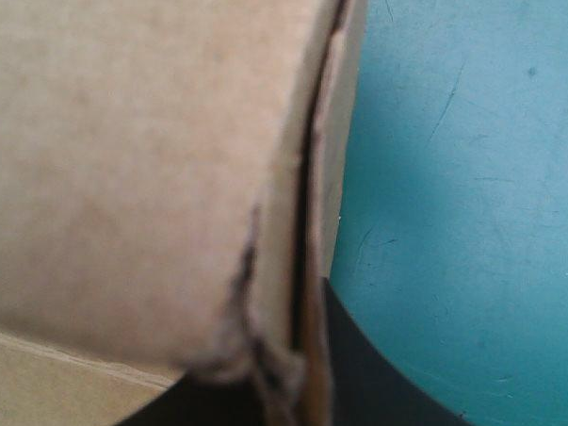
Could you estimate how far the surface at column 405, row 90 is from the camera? roughly 23.7 cm
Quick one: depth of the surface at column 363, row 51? roughly 23.9 cm
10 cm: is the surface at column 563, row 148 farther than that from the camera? yes
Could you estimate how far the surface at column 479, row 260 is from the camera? roughly 24.2 cm
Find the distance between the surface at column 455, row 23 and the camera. roughly 22.6 cm
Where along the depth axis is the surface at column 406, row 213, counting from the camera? roughly 24.7 cm
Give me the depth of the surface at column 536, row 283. roughly 23.8 cm
